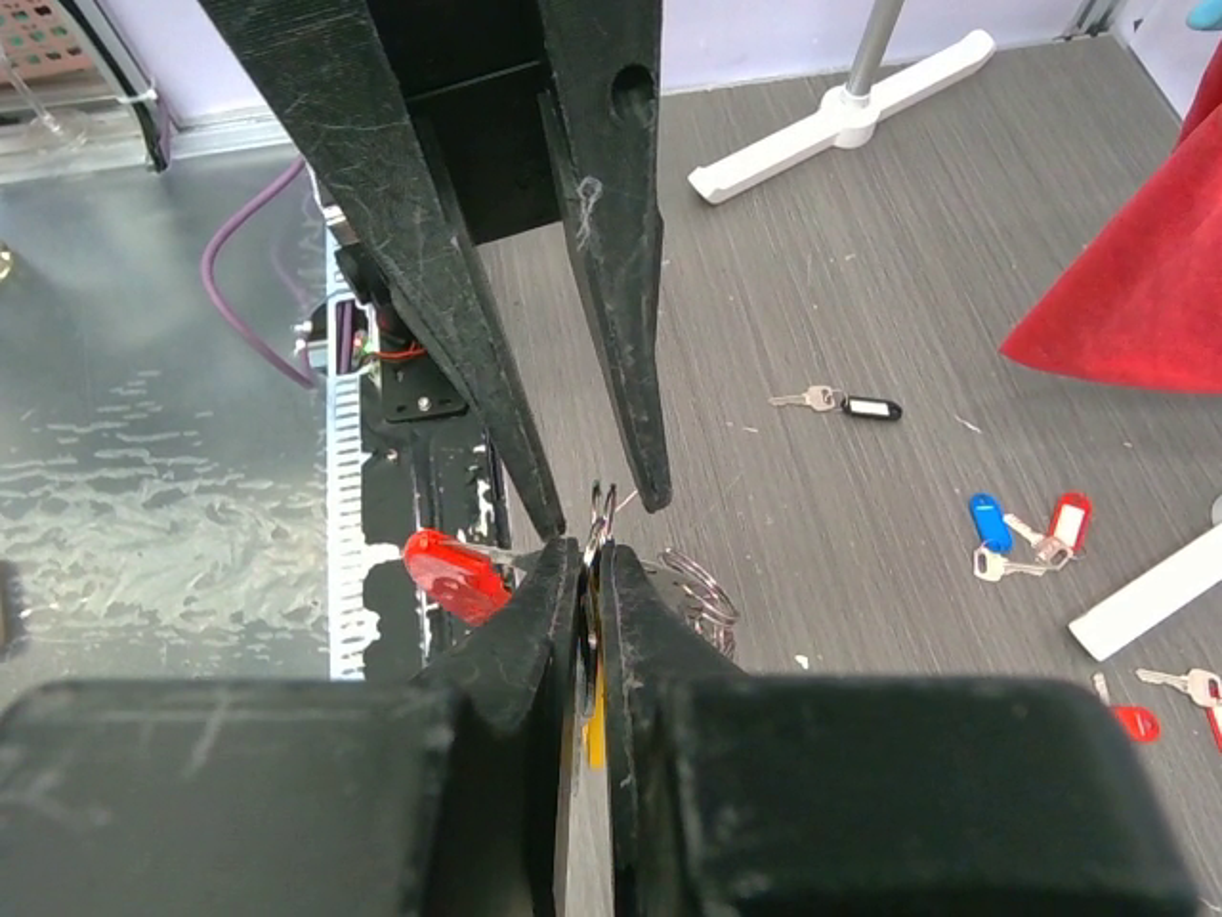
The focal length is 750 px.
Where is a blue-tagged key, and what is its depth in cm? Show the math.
Pixel: (986, 511)
Edges: (981, 492), (1001, 552)
Size in pixels = √((1001 - 981)² + (552 - 492)²) = 63 px
Actual size ≈ 4.7 cm
Depth = focal length · actual size / size in pixels = 750 · 4.7 / 63 = 56.0 cm
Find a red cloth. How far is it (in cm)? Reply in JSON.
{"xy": [1131, 316], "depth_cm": 41.4}
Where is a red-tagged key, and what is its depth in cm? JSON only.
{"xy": [1072, 514], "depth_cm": 55.1}
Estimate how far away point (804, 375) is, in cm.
61.9
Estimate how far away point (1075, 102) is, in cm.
75.1
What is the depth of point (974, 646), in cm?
52.0
